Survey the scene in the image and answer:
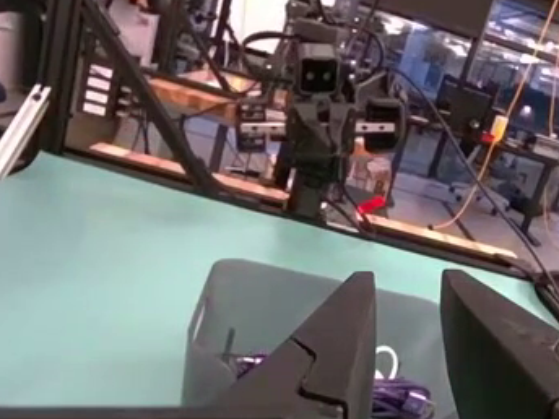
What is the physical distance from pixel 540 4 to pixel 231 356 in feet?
15.07

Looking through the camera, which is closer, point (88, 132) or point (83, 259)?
point (83, 259)

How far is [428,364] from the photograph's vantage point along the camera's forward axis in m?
0.42

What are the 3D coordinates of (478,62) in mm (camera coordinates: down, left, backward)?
(-1240, -1671, -4227)

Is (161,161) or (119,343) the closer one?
(119,343)

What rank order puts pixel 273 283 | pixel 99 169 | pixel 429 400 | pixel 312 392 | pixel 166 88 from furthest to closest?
pixel 166 88 → pixel 99 169 → pixel 273 283 → pixel 429 400 → pixel 312 392

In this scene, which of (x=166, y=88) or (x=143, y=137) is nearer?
(x=143, y=137)

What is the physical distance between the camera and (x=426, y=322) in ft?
1.39

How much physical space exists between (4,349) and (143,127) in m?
0.55

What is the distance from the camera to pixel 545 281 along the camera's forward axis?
28.65 inches

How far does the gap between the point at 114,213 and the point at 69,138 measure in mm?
217

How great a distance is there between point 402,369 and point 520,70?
14.587 feet

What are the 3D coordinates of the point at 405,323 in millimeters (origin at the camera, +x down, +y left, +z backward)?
(96, -105, -430)

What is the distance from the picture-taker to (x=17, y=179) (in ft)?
2.23

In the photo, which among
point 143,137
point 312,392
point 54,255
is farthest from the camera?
point 143,137

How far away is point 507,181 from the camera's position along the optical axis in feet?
13.91

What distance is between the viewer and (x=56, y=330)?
42.5 centimetres

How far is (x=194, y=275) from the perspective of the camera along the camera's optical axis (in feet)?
1.81

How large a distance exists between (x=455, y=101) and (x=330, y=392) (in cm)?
397.3

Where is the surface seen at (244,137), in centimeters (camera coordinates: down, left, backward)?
(-7.8, 3.5, -58.4)

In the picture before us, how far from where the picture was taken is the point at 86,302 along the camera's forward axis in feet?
1.53

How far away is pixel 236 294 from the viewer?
42.3 centimetres

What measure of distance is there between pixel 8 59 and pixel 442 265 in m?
2.67
